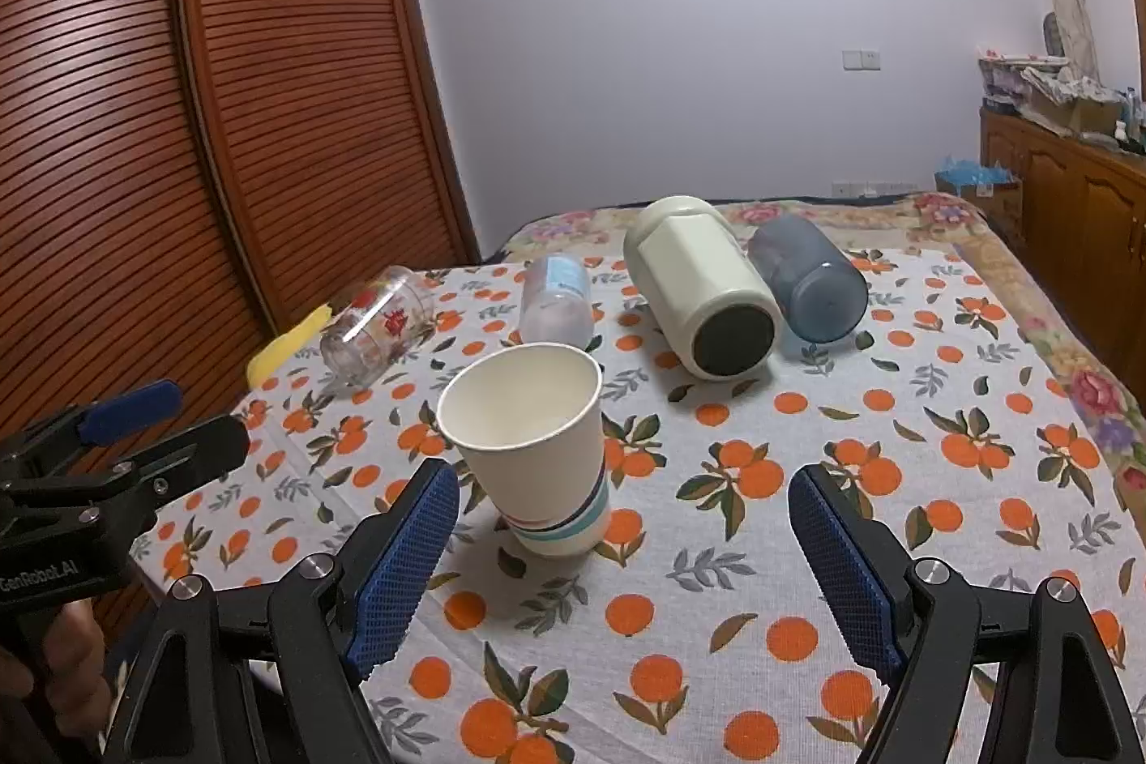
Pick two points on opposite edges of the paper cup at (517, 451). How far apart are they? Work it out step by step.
Physical span ~ 5.4 cm
Opposite edges: (463, 454), (602, 447)
Span in the image = sqrt((602 - 463)**2 + (454 - 447)**2) = 139 px
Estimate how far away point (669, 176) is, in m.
2.23
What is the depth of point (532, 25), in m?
1.94
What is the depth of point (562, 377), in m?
0.22
